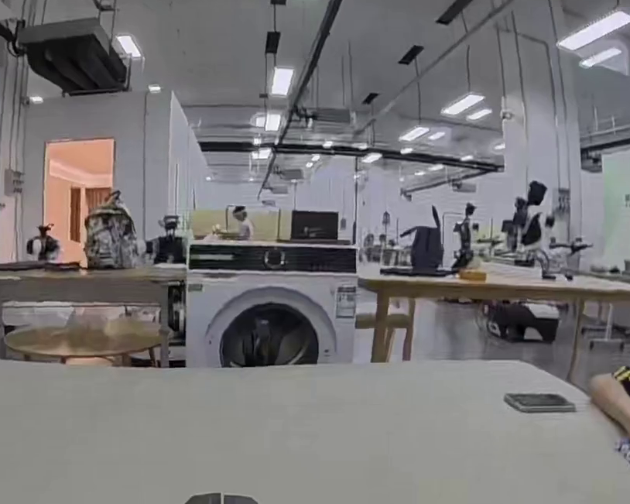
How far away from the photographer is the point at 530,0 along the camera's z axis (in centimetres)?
622.8

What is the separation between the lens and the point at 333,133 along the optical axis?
910.0cm

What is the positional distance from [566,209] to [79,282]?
6821 mm

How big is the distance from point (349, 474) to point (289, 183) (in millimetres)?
8326

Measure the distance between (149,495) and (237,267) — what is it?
1060mm

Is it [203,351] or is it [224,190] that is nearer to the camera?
[203,351]

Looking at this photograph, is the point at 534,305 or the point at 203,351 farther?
the point at 534,305

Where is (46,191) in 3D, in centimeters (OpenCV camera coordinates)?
(-404.8, -103.7, 585.0)

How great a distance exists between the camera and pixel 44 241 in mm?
3254

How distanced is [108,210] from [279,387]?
1.19 metres

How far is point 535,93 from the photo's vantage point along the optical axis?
6326mm

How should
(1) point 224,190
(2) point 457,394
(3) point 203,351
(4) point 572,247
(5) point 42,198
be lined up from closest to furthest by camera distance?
(2) point 457,394 < (3) point 203,351 < (4) point 572,247 < (5) point 42,198 < (1) point 224,190

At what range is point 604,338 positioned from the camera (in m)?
3.97

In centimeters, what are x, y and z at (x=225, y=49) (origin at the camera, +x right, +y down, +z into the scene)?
(-169.6, -431.1, 859.7)

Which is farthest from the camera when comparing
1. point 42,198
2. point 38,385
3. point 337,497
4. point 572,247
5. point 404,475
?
point 42,198

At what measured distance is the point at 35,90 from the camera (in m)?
5.85

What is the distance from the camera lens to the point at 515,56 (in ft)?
21.00

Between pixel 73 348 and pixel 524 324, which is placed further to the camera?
pixel 524 324

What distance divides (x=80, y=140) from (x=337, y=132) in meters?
5.16

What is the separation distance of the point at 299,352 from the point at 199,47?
340.12 inches

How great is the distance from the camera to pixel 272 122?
9.05 metres

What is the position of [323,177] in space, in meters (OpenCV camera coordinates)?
(0.186, -1.476, 8.756)

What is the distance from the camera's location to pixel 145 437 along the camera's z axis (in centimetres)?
58.4
